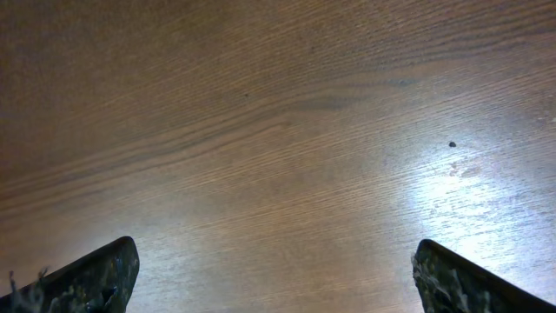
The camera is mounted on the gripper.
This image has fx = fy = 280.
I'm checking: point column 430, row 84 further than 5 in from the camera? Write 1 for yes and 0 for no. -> 1
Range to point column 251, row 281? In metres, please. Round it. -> 0.30 m
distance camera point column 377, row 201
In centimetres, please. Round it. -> 25 cm
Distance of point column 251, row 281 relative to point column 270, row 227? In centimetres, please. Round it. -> 7 cm
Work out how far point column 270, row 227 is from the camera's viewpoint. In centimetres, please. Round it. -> 27 cm
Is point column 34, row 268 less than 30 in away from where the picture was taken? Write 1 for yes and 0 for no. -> 1
